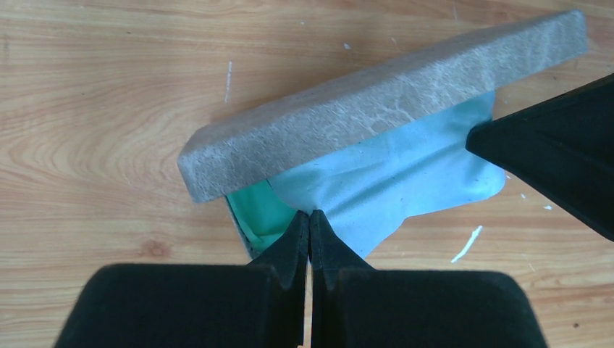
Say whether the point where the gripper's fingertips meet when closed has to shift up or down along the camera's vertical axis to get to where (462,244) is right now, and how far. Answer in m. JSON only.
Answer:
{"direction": "down", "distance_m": 0.030}

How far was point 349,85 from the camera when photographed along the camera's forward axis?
0.12 m

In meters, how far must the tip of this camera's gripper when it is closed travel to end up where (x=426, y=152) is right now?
0.07

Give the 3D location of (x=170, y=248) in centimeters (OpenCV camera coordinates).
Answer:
(-8.3, 4.2, 18.2)

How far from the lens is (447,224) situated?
21.8 centimetres

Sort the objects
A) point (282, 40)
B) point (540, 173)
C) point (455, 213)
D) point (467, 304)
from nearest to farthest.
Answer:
point (467, 304) → point (540, 173) → point (282, 40) → point (455, 213)

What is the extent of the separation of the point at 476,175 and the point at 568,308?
184mm

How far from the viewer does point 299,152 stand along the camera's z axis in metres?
0.10

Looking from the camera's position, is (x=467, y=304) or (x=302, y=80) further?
(x=302, y=80)

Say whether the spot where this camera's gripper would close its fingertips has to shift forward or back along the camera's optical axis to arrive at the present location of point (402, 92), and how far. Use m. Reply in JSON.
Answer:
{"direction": "back", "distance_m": 0.045}

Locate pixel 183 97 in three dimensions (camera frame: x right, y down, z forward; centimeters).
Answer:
(-7.0, -4.3, 16.8)

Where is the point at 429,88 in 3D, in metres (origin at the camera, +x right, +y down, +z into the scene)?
(0.040, -0.030, 0.106)

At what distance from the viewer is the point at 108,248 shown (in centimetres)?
17.5

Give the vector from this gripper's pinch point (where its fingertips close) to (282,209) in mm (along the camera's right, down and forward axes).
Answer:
(-17, 0, 36)

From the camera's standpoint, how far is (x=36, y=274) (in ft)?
0.56

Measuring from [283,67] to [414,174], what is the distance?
94mm

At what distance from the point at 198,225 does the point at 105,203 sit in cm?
5.1

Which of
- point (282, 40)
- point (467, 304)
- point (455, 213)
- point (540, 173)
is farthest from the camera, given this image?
point (455, 213)

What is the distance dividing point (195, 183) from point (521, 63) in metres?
0.12

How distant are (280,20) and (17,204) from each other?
170 mm

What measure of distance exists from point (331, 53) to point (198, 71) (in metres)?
0.07

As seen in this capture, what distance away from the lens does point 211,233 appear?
185 mm

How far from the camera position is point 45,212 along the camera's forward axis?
165mm

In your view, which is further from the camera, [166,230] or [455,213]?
[455,213]

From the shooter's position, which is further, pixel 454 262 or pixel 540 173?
pixel 454 262

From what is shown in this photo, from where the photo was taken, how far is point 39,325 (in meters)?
0.17

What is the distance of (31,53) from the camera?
0.15 metres
